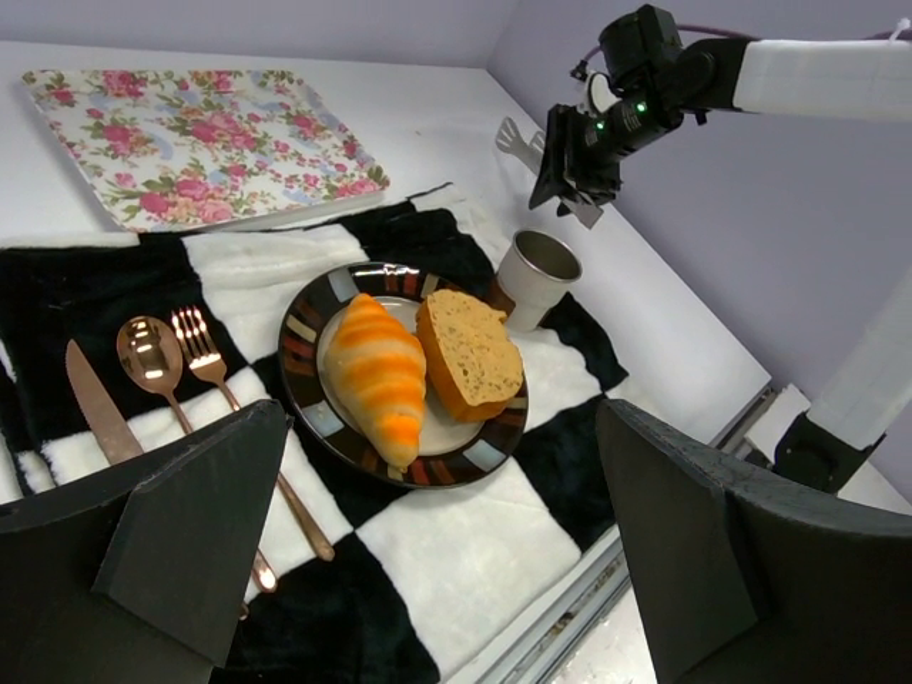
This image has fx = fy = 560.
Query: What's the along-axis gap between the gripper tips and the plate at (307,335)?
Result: 21 centimetres
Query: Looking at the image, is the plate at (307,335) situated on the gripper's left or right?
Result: Left
